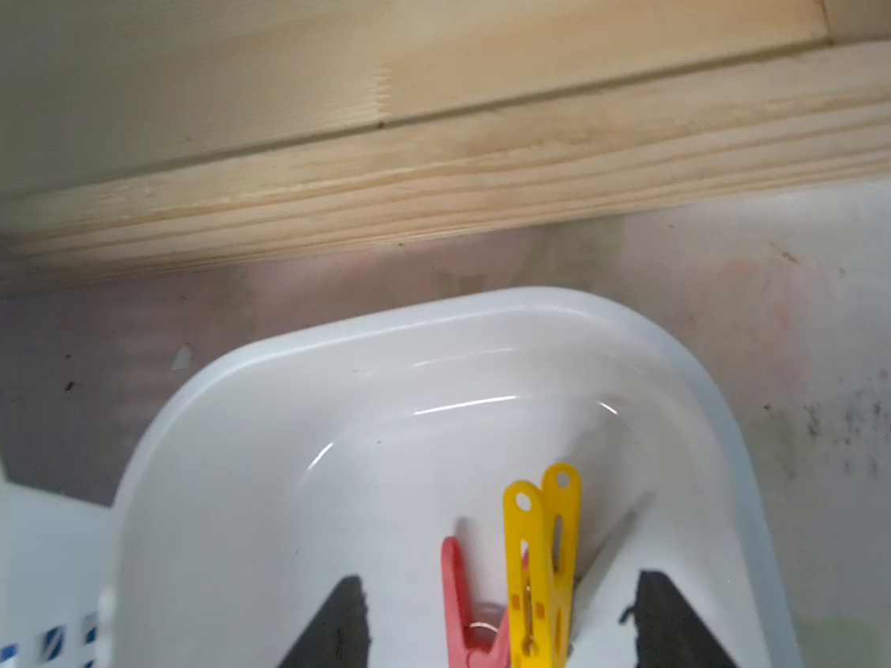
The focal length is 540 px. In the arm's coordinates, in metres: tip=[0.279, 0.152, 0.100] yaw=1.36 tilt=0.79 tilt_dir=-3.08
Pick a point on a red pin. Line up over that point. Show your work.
Red pin: pixel (472, 657)
Spot straight below the gripper: (542, 553)
Error right in the image: about -0.025 m
Error up in the image: about -0.030 m
Image right, in the arm's axes = (cos(yaw), sin(yaw)) = (cos(1.36), sin(1.36)) = (0.209, 0.978)
Image up, in the arm's axes = (-sin(yaw), cos(yaw)) = (-0.978, 0.209)
Move = error right * image right + error up * image up = -0.025 * (0.209, 0.978) + (-0.030) * (-0.978, 0.209) = (0.024, -0.031) m
Goal = tip + move = (0.279, 0.152) + (0.024, -0.031) = (0.303, 0.121) m
Length of the move = sqrt(0.024^2 + (-0.031)^2) = 0.039 m
Already lined up (within 0.02 m)? 0.039 >= 0.02, so no
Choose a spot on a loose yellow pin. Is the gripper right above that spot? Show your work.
Loose yellow pin: pixel (534, 588)
Spot straight below the gripper: (542, 553)
Error right in the image: about -0.003 m
Error up in the image: about -0.009 m
Image right, in the arm's axes = (cos(yaw), sin(yaw)) = (cos(1.36), sin(1.36)) = (0.209, 0.978)
Image up, in the arm's axes = (-sin(yaw), cos(yaw)) = (-0.978, 0.209)
Move = error right * image right + error up * image up = -0.003 * (0.209, 0.978) + (-0.009) * (-0.978, 0.209) = (0.008, -0.005) m
Goal = tip + move = (0.279, 0.152) + (0.008, -0.005) = (0.287, 0.147) m
Length of the move = sqrt(0.008^2 + (-0.005)^2) = 0.009 m
Lined up (within 0.02 m)? 0.009 < 0.02, so yes
